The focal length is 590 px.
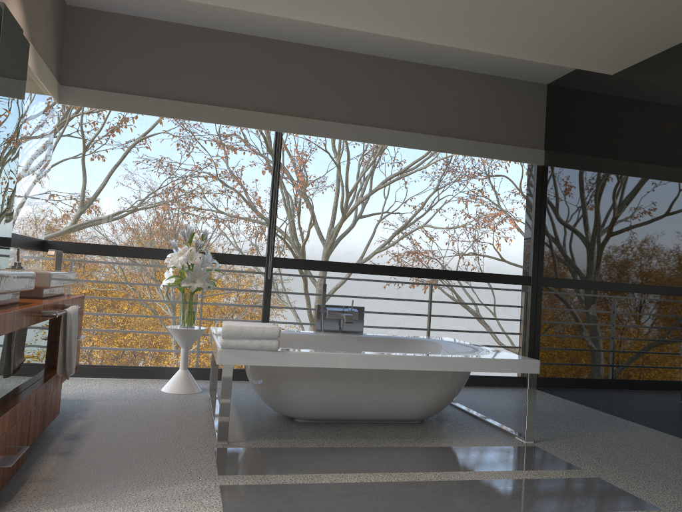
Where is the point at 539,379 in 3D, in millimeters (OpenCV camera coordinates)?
(1890, 1235, 5634)

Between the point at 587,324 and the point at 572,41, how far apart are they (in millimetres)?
2299

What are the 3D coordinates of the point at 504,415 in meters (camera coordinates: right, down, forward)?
(1.21, 1.22, 4.39)

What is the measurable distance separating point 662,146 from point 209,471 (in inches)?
151

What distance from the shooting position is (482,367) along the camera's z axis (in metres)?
3.54

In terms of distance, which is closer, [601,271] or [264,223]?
[601,271]

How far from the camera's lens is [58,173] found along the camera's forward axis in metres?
6.88

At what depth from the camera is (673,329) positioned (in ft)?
13.6

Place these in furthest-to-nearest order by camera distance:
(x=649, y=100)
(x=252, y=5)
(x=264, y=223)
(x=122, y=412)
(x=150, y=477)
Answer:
(x=264, y=223) → (x=649, y=100) → (x=252, y=5) → (x=122, y=412) → (x=150, y=477)

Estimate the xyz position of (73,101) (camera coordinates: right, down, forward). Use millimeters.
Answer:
(-2161, -1203, 4772)

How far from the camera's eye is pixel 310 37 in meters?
5.13

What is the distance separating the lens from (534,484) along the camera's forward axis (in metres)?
2.83

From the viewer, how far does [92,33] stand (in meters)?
4.84

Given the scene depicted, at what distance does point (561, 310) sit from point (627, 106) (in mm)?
1842

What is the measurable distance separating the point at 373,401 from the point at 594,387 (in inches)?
88.1

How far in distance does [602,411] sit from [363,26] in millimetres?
3550

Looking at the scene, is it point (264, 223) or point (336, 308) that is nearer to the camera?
point (336, 308)

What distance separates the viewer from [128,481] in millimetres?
2509

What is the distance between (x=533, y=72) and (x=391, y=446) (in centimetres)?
391

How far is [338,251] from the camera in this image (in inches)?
275

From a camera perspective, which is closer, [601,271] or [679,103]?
[679,103]

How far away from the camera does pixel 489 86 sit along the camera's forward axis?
18.8 feet

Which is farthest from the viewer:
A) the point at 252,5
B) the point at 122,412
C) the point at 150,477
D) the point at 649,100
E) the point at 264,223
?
the point at 264,223
